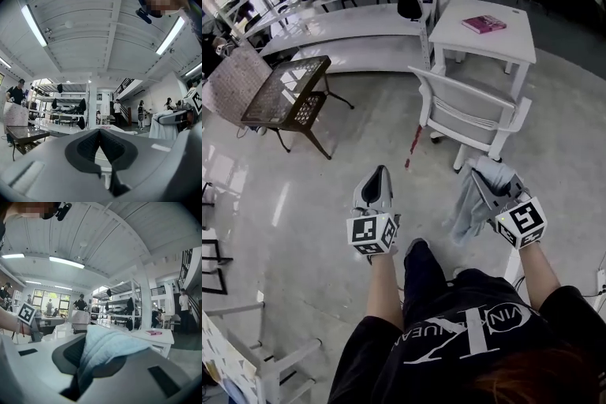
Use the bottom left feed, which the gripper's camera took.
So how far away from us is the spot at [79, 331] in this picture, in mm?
1117
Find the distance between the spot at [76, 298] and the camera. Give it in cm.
520.2
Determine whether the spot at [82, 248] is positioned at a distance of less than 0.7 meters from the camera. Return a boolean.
false
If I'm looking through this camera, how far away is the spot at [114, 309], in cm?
182.9
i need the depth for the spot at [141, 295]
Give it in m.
1.504
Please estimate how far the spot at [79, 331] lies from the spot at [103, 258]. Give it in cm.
236.6
